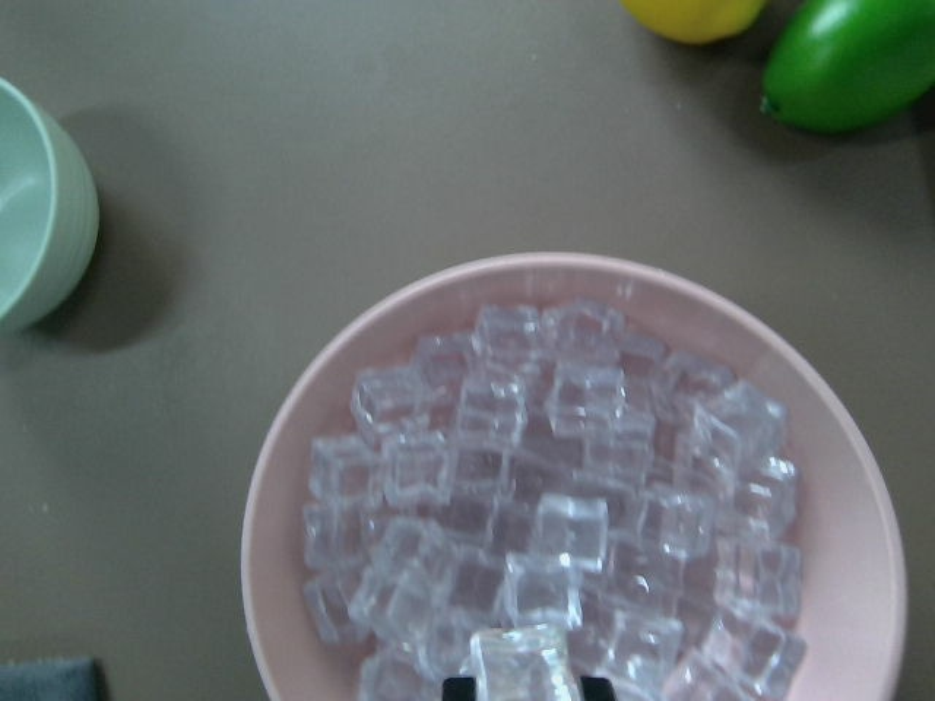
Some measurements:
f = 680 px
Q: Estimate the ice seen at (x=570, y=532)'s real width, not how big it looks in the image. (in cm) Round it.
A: It's about 3 centimetres across.
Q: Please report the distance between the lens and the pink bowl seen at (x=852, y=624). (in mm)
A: 214 millimetres.
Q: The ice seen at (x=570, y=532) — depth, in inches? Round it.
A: I'd say 10 inches.
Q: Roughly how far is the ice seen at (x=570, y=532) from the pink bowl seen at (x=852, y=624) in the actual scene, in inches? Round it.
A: Somewhere around 4 inches.
